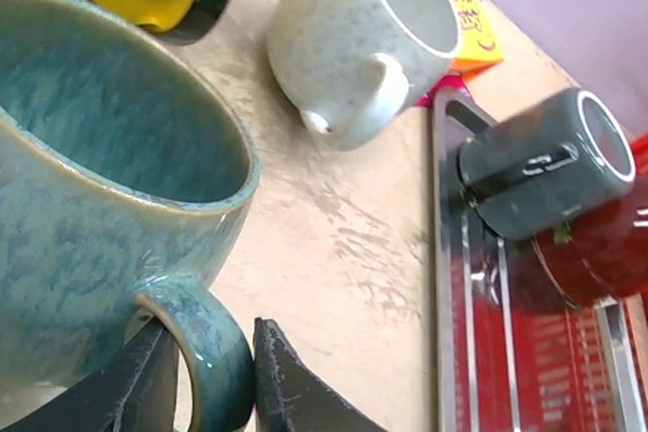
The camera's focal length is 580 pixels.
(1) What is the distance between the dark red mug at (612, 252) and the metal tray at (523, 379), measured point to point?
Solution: 13.2 centimeters
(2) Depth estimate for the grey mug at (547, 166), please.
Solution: 37.8 centimeters
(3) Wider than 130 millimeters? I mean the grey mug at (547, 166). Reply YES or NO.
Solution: NO
